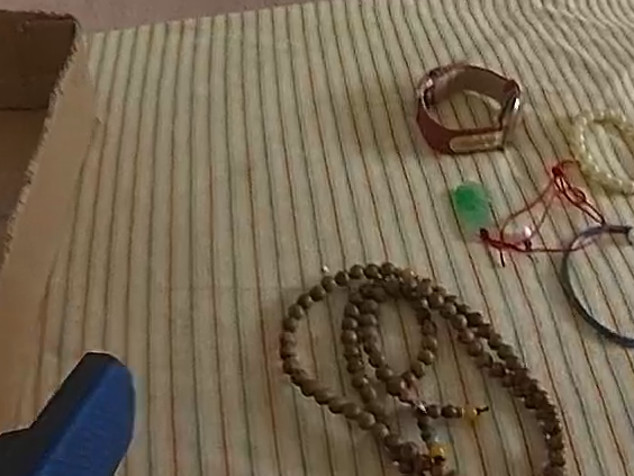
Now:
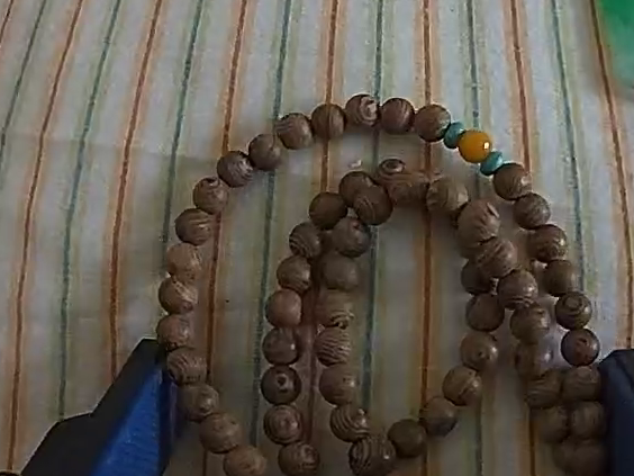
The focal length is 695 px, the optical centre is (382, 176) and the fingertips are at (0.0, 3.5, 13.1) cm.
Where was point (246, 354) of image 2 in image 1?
[334, 359]
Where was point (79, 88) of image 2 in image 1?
[224, 263]
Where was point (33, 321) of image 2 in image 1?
[226, 365]
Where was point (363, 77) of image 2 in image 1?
[357, 250]
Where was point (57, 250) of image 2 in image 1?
[234, 333]
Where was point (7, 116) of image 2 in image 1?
[189, 278]
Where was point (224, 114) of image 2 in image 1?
[299, 271]
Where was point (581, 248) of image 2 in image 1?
[464, 301]
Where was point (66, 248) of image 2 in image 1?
[238, 332]
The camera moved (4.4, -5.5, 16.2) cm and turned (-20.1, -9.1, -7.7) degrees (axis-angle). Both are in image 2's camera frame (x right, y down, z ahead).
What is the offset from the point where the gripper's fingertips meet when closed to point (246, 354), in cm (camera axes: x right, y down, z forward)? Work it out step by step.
Same point in image 1: (334, 359)
Lens distortion: small
Without the rotation = (334, 359) rotated by (20.1, 9.1, 7.7) degrees = (438, 111)
Parallax in y = 111 - 354 = -243 px
Pixels from centre = 111 - 176 = -65 px
Depth = (focal length × move down - pixels from centre × move ahead) / parallax = (695 × (-5.5) - (-65) × 16.2) / (-243) = (-3822.5 - (-1053)) / (-243) = -2769.5 / (-243) = 11.4 cm
Right of the camera = (x - centre x) × depth / focal length = (246 - 382) × 11.4 / 695 = -2.2 cm
Down from the camera = (y - centre y) × depth / focal length = (354 - 176) × 11.4 / 695 = 2.9 cm
From the fingertips = (right, down, depth) - fingertips = (-2.2, 2.9, 11.4) - (0.0, 3.5, 13.1) = (-2.2, -0.6, -1.7) cm
If I closed now, would that point be between the fingertips? maybe
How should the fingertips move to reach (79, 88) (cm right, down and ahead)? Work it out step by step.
Same point in image 1: (224, 263)
Lens distortion: noticeable, but triangulation still works here
Without the rotation = (224, 263) rotated by (20.1, 9.1, 7.7) degrees = (342, 2)
Parallax in x = 342 - 79 = 263 px
Pixels from centre = 342 - 382 = -40 px
Depth = (focal length × move right - pixels from centre × move ahead) / parallax = (695 × 4.4 - (-40) × 16.2) / 263 = (3058 - (-648)) / 263 = 3706 / 263 = 14.1 cm
Right of the camera ≈ -6.6 cm
Down from the camera ≈ -1.9 cm
From the fingertips = (right, down, depth) - fingertips = (-6.6, -1.9, 14.1) - (0.0, 3.5, 13.1) = (-6.6, -5.4, 1.0) cm
If I closed now, would that point be between the fingertips? no
